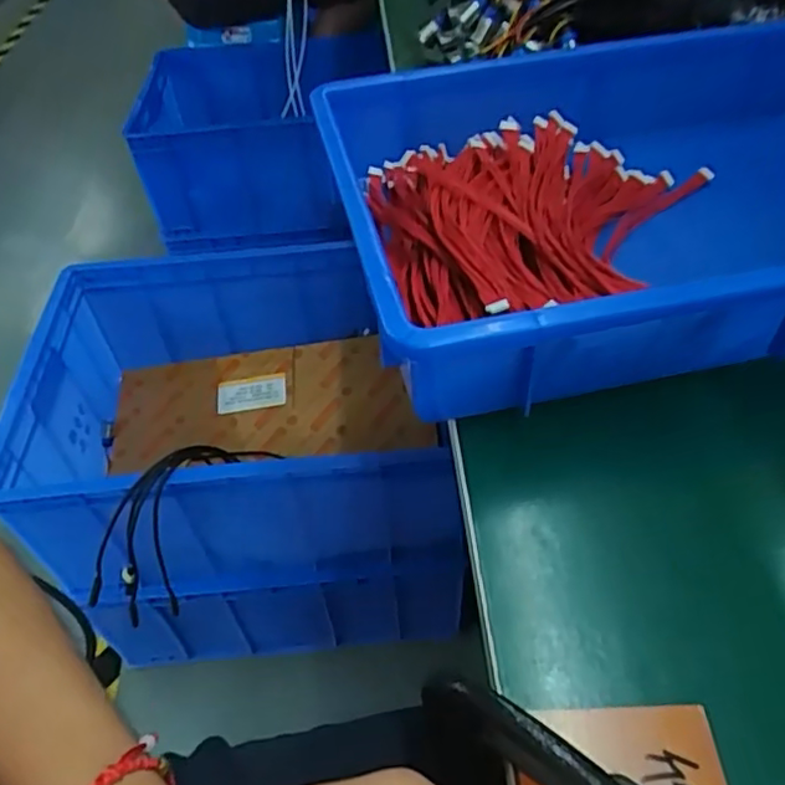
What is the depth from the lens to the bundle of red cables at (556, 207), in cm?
48.5
